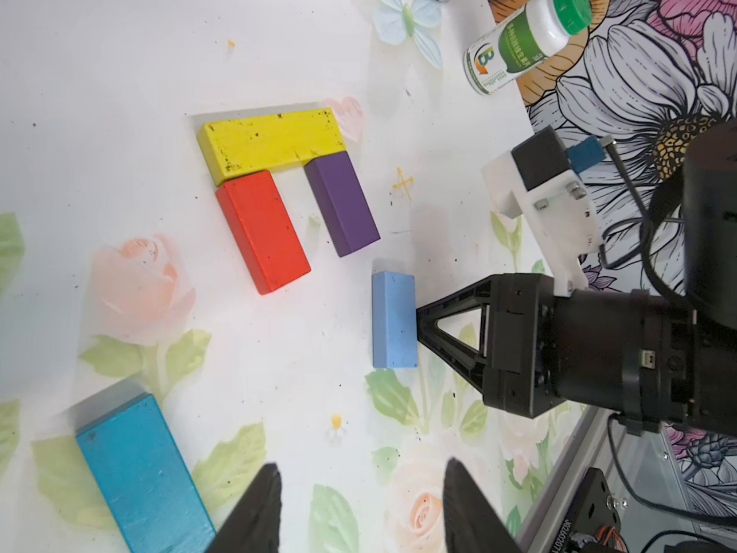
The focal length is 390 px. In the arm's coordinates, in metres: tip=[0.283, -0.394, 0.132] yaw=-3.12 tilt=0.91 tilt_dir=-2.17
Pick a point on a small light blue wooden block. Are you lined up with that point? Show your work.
Small light blue wooden block: pixel (394, 319)
Where the gripper would land if it went straight down: (214, 424)
Gap right in the picture: about 0.110 m
Gap up in the picture: about 0.056 m
Picture right, in the arm's axes = (cos(yaw), sin(yaw)) = (cos(-3.12), sin(-3.12)) = (-1.000, -0.022)
Picture up, in the arm's axes = (-sin(yaw), cos(yaw)) = (0.022, -1.000)
Move = gap right * picture right + gap up * picture up = 0.110 * (-1.000, -0.022) + 0.056 * (0.022, -1.000) = (-0.109, -0.058) m
New position = tip + move = (0.283, -0.394) + (-0.109, -0.058) = (0.174, -0.452) m
Distance to move = sqrt((-0.109)^2 + (-0.058)^2) = 0.123 m
Lined up (within 0.02 m)? 0.123 >= 0.02, so no
